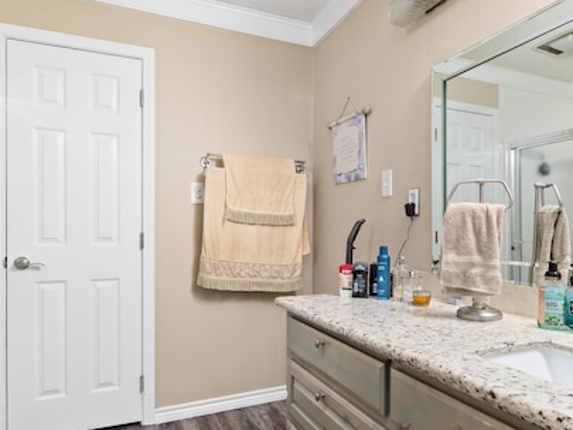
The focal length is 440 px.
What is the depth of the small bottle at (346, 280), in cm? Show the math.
Edge pixels: (345, 263), (345, 302)
Actual size ≈ 17.2 cm
Size in the image = 302 - 263 = 39 px
Depth = focal length × actual size / size in the image = 440 × 17.2 / 39 = 194.1 cm
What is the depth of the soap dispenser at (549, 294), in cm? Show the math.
Edge pixels: (552, 260), (551, 329)
Actual size ≈ 20.1 cm
Size in the image = √((552 - 551)² + (329 - 260)²) = 69 px
Depth = focal length × actual size / size in the image = 440 × 20.1 / 69 = 128.2 cm
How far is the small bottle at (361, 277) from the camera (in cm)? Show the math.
Edge pixels: (361, 262), (360, 297)
Actual size ≈ 15.5 cm
Size in the image = √((361 - 360)² + (297 - 262)²) = 35 px
Depth = focal length × actual size / size in the image = 440 × 15.5 / 35 = 194.9 cm
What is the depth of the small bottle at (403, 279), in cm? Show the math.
Edge pixels: (402, 256), (403, 302)
Actual size ≈ 20.0 cm
Size in the image = √((403 - 402)² + (302 - 256)²) = 46 px
Depth = focal length × actual size / size in the image = 440 × 20.0 / 46 = 191.3 cm
